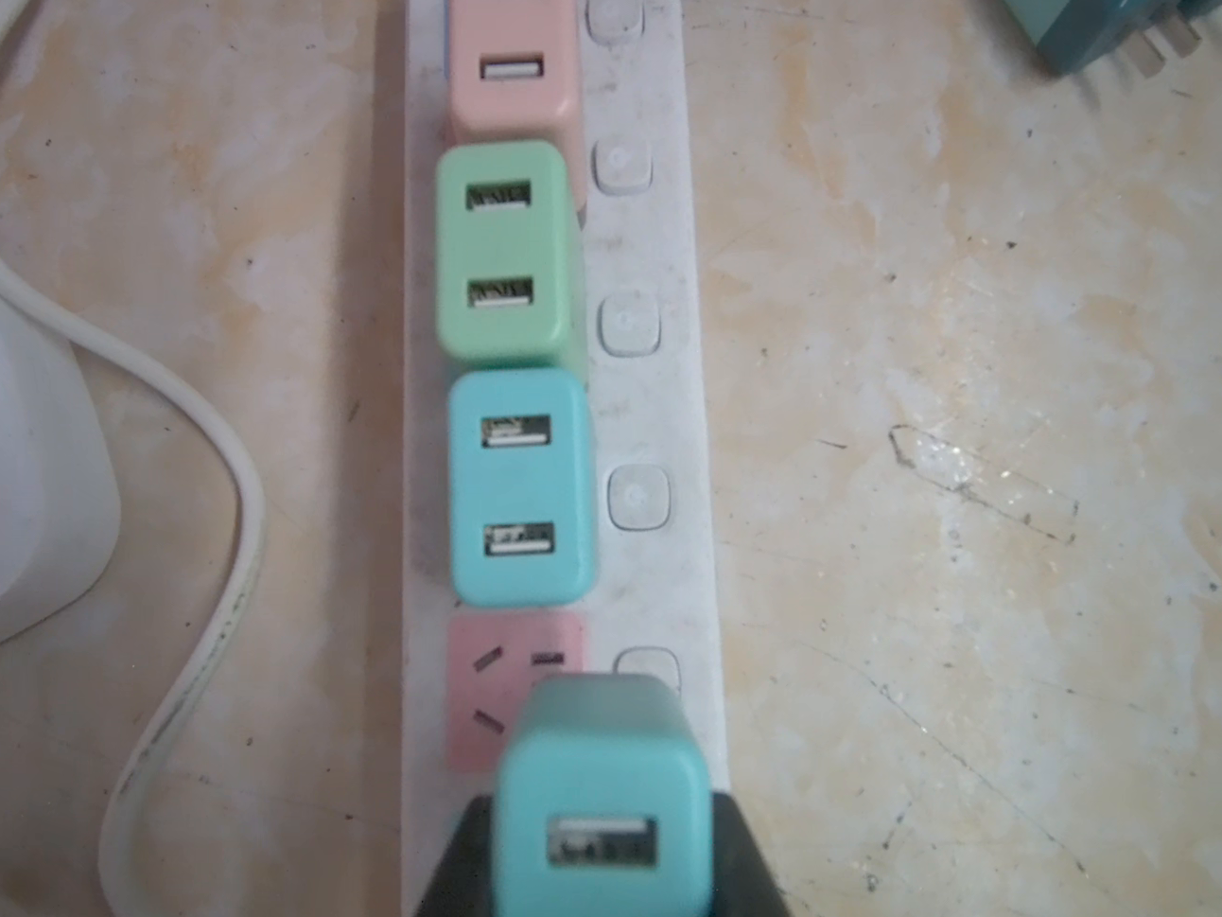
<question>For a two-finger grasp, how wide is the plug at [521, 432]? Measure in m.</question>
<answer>around 0.025 metres</answer>
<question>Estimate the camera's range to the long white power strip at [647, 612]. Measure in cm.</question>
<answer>around 15.5 centimetres</answer>
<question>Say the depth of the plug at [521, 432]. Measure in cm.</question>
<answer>around 11.8 centimetres</answer>
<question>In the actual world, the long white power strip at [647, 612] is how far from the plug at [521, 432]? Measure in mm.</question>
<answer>around 60 millimetres</answer>
